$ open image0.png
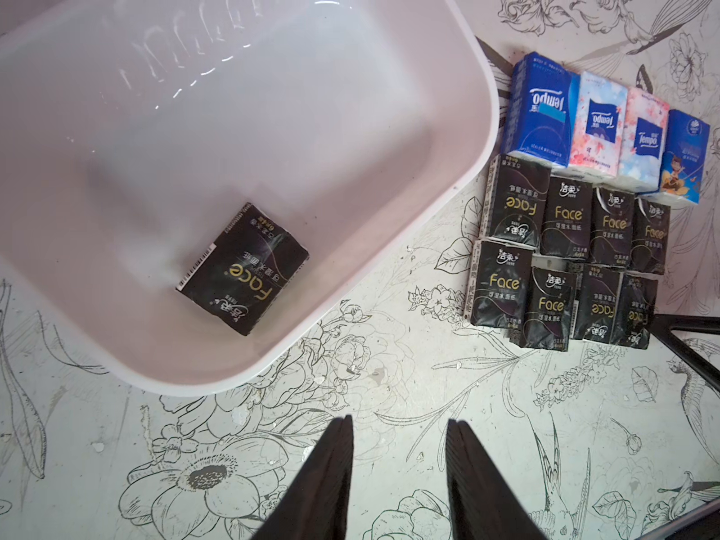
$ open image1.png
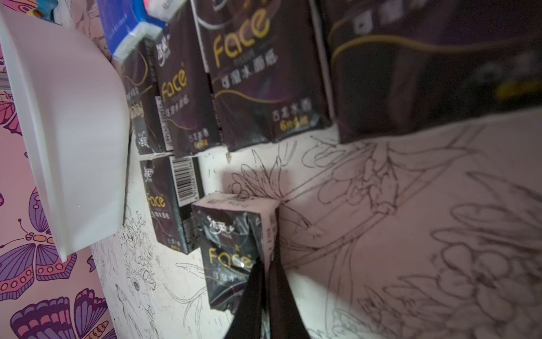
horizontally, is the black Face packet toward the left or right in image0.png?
right

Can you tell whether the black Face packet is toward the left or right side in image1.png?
left

